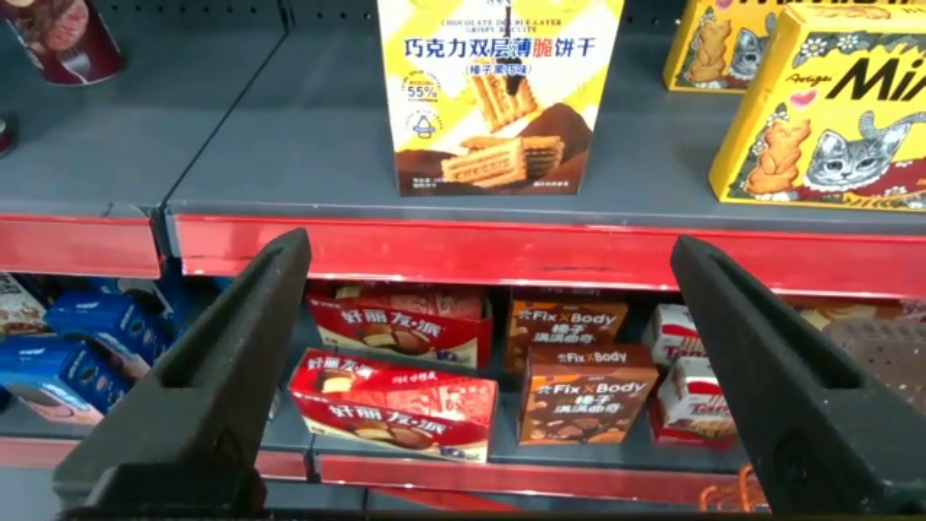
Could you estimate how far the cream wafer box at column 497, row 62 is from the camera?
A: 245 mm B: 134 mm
A: 245 mm
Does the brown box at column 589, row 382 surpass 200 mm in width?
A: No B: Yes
A: No
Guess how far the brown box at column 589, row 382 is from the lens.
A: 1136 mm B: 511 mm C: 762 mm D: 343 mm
B: 511 mm
